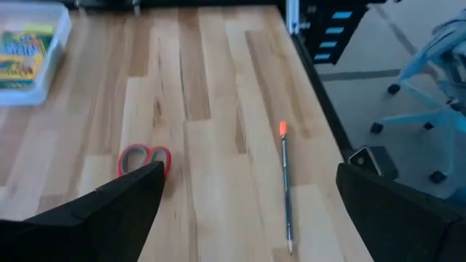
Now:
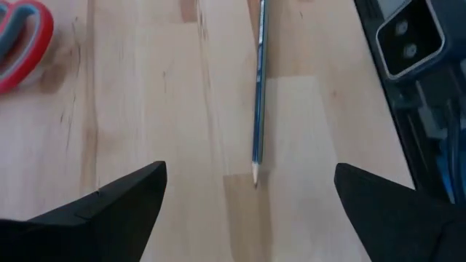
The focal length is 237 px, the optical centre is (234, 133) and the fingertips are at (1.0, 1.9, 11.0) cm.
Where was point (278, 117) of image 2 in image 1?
[299, 211]
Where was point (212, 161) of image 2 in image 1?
[264, 239]
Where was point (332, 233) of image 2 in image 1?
out of view
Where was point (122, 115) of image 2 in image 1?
[210, 212]
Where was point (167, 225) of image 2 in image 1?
out of view
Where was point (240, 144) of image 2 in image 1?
[279, 228]
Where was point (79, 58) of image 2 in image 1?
[182, 177]
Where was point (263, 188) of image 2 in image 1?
[295, 256]
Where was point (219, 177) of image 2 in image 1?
[269, 249]
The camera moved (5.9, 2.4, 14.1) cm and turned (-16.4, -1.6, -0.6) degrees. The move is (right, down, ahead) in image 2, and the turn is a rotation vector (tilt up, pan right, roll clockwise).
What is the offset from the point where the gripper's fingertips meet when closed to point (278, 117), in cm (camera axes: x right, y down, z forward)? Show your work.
Match in image 1: (299, 211)
Lens distortion: small
Corrected for the turn = (299, 211) rotated by (16.4, 1.6, 0.6) degrees = (302, 142)
Shift in y = 142 − 117 = 25 px
Pixels from centre = 142 − 133 = 9 px
Depth = (focal length × move down − pixels from centre × move ahead) ÷ shift = (237 × 2.4 − 9 × 14.1) ÷ 25 = (568.8 − 126.9) ÷ 25 = 441.9 ÷ 25 = 17.7 cm
Right of the camera = (x − centre x) × depth ÷ focal length = (278 − 234) × 17.7 ÷ 237 = 3.3 cm
Down from the camera = (y − centre y) × depth ÷ focal length = (117 − 133) × 17.7 ÷ 237 = -1.2 cm
From the fingertips = (right, down, depth) − fingertips = (3.3, -1.2, 17.7) − (1.0, 1.9, 11.0) = (2.3, -3.1, 6.7) cm
Would the fingertips close on that exact spot? no
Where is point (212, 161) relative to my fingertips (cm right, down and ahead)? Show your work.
Match in image 1: (264, 239)
Lens distortion: small
Corrected for the turn = (264, 239) rotated by (16.4, 1.6, 0.6) degrees = (267, 166)
Shift in x = 267 − 212 = 55 px
Pixels from centre = 267 − 234 = 33 px
Depth = (focal length × move right − pixels from centre × move ahead) ÷ shift = (237 × 5.9 − 33 × 14.1) ÷ 55 = (1398.3 − 465.3) ÷ 55 = 933 ÷ 55 = 17.0 cm
Right of the camera = (x − centre x) × depth ÷ focal length = (212 − 234) × 17.0 ÷ 237 = -1.6 cm
Down from the camera = (y − centre y) × depth ÷ focal length = (161 − 133) × 17.0 ÷ 237 = 2.0 cm
From the fingertips = (right, down, depth) − fingertips = (-1.6, 2.0, 17.0) − (1.0, 1.9, 11.0) = (-2.6, 0.1, 6.0) cm
Would the fingertips close on that exact spot? no
